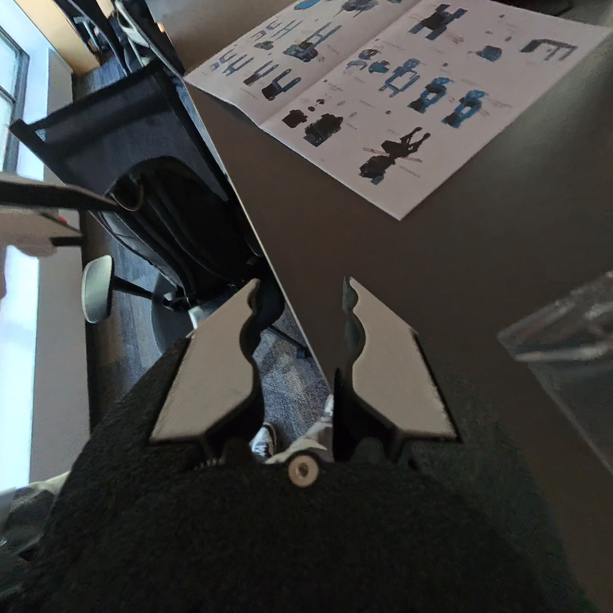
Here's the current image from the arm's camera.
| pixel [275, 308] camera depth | 92.6 centimeters |
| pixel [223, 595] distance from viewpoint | 3.8 centimeters |
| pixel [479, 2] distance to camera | 29.8 centimeters |
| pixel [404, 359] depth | 8.2 centimeters |
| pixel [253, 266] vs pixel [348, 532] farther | pixel [253, 266] |
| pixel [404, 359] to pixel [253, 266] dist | 90.2 centimeters |
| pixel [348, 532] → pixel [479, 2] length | 50.5 centimeters |
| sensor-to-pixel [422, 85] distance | 26.9 centimeters |
